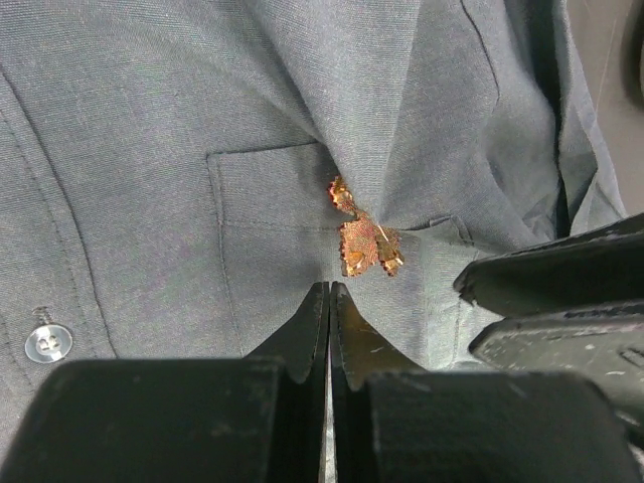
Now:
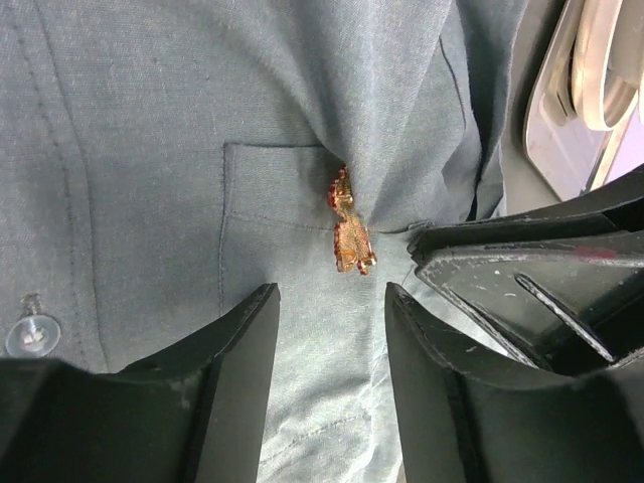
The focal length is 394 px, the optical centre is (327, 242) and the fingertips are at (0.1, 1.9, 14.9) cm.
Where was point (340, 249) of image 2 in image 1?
[346, 251]
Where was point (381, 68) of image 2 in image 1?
[354, 46]
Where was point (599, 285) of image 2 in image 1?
out of view
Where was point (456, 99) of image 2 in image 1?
[483, 60]
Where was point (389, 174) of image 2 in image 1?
[394, 163]
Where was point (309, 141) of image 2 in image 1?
[307, 138]
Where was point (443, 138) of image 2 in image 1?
[467, 110]
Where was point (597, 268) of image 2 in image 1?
out of view
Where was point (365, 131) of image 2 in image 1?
[338, 120]
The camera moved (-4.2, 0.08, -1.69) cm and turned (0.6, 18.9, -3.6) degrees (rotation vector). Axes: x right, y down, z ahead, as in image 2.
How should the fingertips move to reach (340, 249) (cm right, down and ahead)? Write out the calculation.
Match in image 1: (346, 251)
Lens distortion: small
Without the rotation = (346, 251) rotated by (-0.6, -18.9, 3.6) degrees = (212, 253)
Shift in x = 212 - 340 = -128 px
Pixels from centre = 212 - 327 = -115 px
Depth = (focal length * move right - pixels from centre * move ahead) / shift = (394 * (-4.2) - (-115) * (-1.69)) / (-128) = (-1654.8 - 194.35) / (-128) = -1849.15 / (-128) = 14.4 cm
Right of the camera = (x - centre x) * depth / focal length = (340 - 327) * 14.4 / 394 = 0.5 cm
Down from the camera = (y - centre y) * depth / focal length = (249 - 242) * 14.4 / 394 = 0.3 cm
From the fingertips = (right, down, depth) - fingertips = (0.5, 0.3, 14.4) - (0.1, 1.9, 14.9) = (0.4, -1.6, -0.5) cm
Would closing now pinch that exact spot? maybe
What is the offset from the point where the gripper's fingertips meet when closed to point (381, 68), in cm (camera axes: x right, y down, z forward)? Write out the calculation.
Match in image 1: (354, 46)
Lens distortion: small
Without the rotation = (354, 46) rotated by (-0.6, -18.9, 3.6) degrees = (235, 44)
Shift in x = 235 - 381 = -146 px
Pixels from centre = 235 - 327 = -92 px
Depth = (focal length * move right - pixels from centre * move ahead) / shift = (394 * (-4.2) - (-92) * (-1.69)) / (-146) = (-1654.8 - 155.48) / (-146) = -1810.28 / (-146) = 12.4 cm
Right of the camera = (x - centre x) * depth / focal length = (381 - 327) * 12.4 / 394 = 1.7 cm
Down from the camera = (y - centre y) * depth / focal length = (68 - 242) * 12.4 / 394 = -5.5 cm
From the fingertips = (right, down, depth) - fingertips = (1.7, -5.5, 12.4) - (0.1, 1.9, 14.9) = (1.6, -7.4, -2.5) cm
Would closing now pinch that exact spot? no
